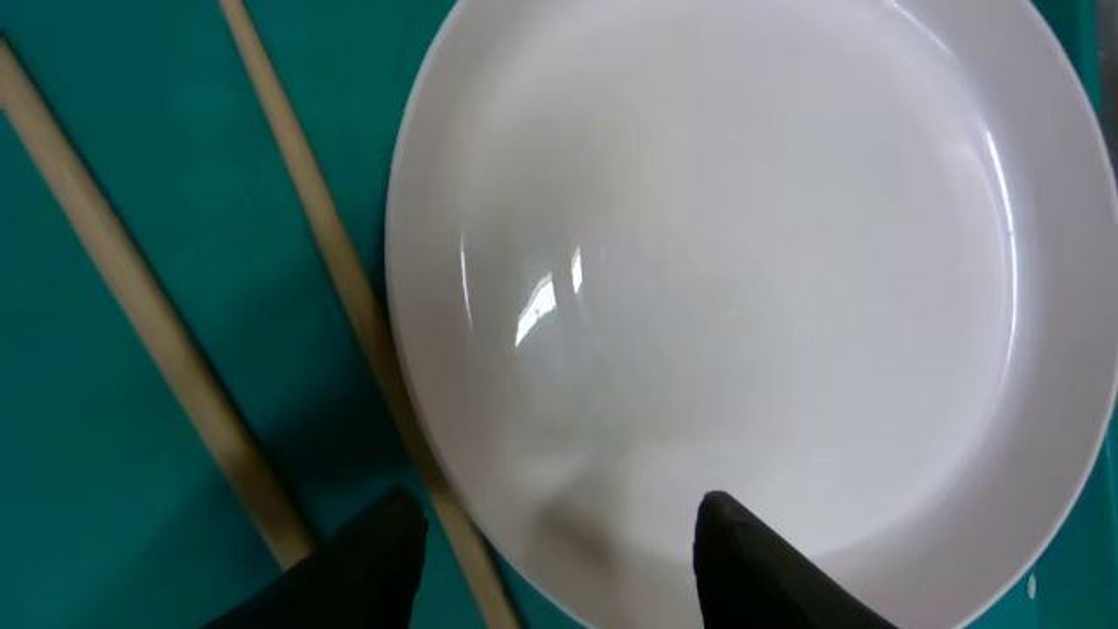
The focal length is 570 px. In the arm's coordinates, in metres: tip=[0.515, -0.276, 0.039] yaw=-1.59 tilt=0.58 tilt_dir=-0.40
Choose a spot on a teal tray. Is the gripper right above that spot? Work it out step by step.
Teal tray: pixel (133, 551)
Going straight down, the gripper lands at: (521, 477)
Error right in the image ≈ -0.079 m
Error up in the image ≈ -0.014 m
Image right, in the arm's axes = (cos(yaw), sin(yaw)) = (cos(-1.59), sin(-1.59)) = (-0.019, -1.000)
Image up, in the arm's axes = (-sin(yaw), cos(yaw)) = (1.000, -0.019)
Move = error right · image right + error up · image up = -0.079 · (-0.019, -1.000) + (-0.014) · (1.000, -0.019) = (-0.012, 0.079) m
Target = tip + move = (0.515, -0.276) + (-0.012, 0.079) = (0.503, -0.197) m
Distance to move = √((-0.012)² + 0.079²) = 0.080 m
Lined up (within 0.02 m)? 0.080 ≥ 0.02, so no
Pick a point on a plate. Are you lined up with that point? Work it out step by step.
Plate: pixel (755, 215)
Going straight down, the gripper lands at: (521, 477)
Error right in the image ≈ 0.061 m
Error up in the image ≈ 0.064 m
Image right, in the arm's axes = (cos(yaw), sin(yaw)) = (cos(-1.59), sin(-1.59)) = (-0.019, -1.000)
Image up, in the arm's axes = (-sin(yaw), cos(yaw)) = (1.000, -0.019)
Move = error right · image right + error up · image up = 0.061 · (-0.019, -1.000) + 0.064 · (1.000, -0.019) = (0.063, -0.062) m
Target = tip + move = (0.515, -0.276) + (0.063, -0.062) = (0.578, -0.338) m
Distance to move = √(0.063² + (-0.062)²) = 0.088 m
Lined up (within 0.02 m)? 0.088 ≥ 0.02, so no
